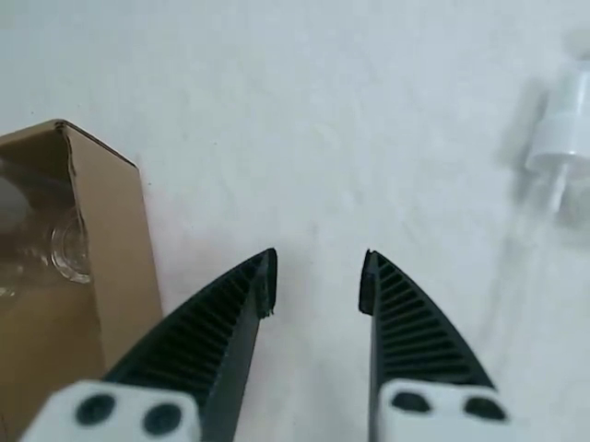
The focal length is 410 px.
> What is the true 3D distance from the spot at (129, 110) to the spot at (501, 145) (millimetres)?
They're about 180 millimetres apart.
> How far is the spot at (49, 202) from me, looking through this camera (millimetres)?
I'd estimate 197 millimetres.
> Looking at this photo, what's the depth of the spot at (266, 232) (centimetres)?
Approximately 18.7 centimetres.
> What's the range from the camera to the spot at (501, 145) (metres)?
Looks like 0.183 metres.
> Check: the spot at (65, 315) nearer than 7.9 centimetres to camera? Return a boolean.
false
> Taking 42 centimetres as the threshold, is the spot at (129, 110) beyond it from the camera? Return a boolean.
false
